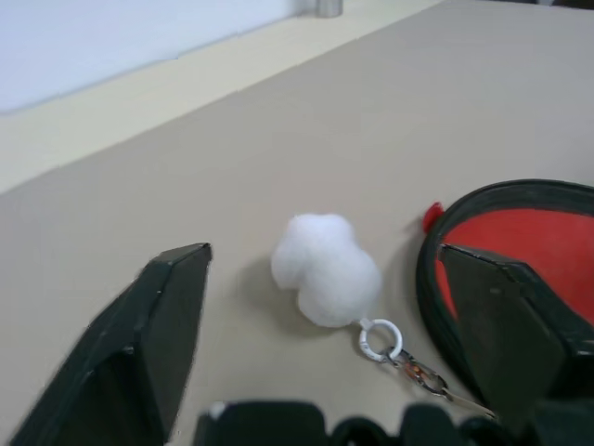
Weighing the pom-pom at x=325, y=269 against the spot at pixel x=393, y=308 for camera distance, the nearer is the pom-pom at x=325, y=269.
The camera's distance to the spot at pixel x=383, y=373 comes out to 18.1 centimeters.
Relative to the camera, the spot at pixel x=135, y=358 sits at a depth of 6.1 centimeters.
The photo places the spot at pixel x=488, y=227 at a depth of 24.5 centimeters.
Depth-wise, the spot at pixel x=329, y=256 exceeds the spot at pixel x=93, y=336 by 12.0 centimeters.
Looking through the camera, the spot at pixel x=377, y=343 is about 19.3 centimeters away.
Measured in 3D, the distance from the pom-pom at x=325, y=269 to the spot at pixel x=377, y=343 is 5.1 centimeters.
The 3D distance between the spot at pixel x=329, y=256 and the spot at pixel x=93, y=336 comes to 13.0 centimeters.
